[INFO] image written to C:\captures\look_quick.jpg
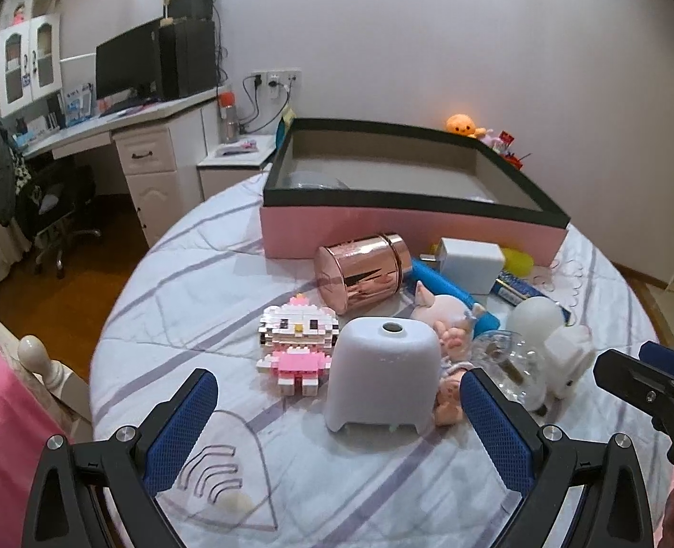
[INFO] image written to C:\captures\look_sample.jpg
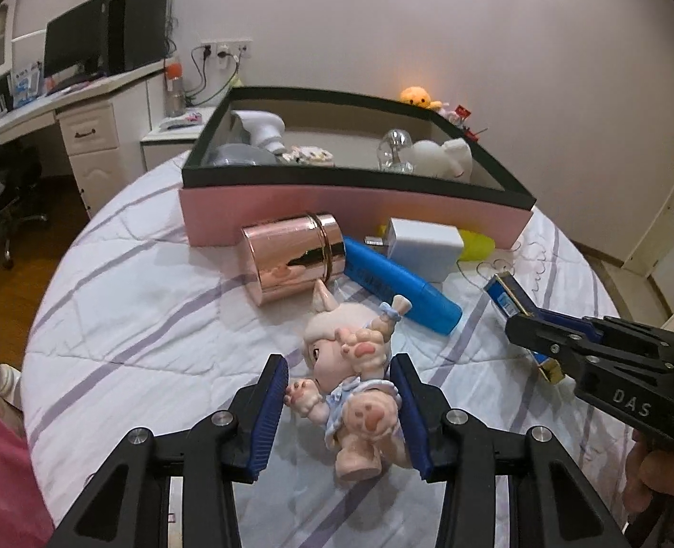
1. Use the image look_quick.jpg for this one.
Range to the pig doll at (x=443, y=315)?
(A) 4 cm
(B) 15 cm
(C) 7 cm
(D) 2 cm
(B) 15 cm
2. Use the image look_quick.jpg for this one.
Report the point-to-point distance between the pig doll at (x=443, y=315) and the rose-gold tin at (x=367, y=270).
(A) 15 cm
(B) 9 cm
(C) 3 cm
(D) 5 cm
(D) 5 cm
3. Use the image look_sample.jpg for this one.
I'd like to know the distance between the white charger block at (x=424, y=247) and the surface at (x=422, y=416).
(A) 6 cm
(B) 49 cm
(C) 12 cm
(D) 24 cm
(C) 12 cm
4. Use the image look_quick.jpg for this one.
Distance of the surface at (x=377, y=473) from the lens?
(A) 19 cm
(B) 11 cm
(B) 11 cm
